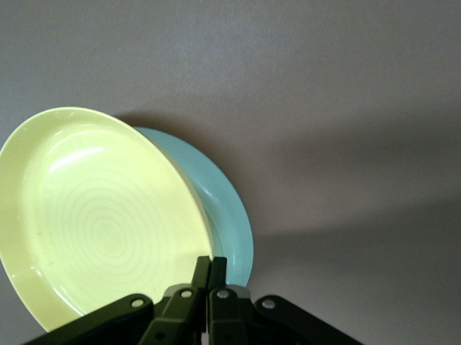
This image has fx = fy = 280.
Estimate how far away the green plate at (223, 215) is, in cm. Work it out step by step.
Actual span ≈ 11.4 cm
Edges: (171, 135), (251, 269)
Span in the image = √((251 − 171)² + (269 − 135)²) = 156 px
Depth = focal length × actual span / span in the image = 280 × 11.4 / 156 = 20.5 cm
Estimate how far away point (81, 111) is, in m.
0.157
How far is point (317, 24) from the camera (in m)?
0.158
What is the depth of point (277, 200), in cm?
18.9
